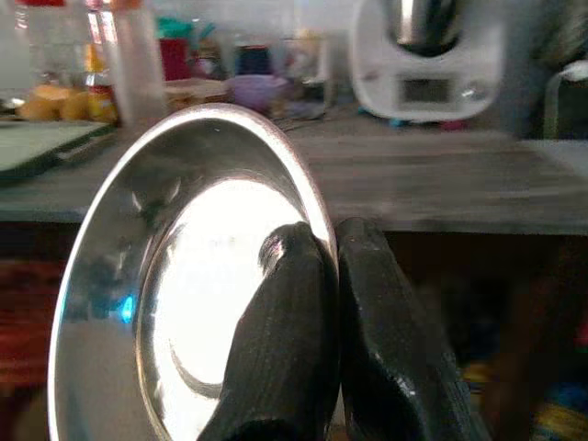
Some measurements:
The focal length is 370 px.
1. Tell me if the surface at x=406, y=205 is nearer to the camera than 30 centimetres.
no
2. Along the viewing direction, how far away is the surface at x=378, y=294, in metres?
0.065 metres
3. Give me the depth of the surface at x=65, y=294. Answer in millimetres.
165 millimetres
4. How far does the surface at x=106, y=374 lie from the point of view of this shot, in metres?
0.165 metres
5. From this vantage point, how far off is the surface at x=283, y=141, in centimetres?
10.3 centimetres
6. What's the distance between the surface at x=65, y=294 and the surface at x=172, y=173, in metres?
0.072 metres
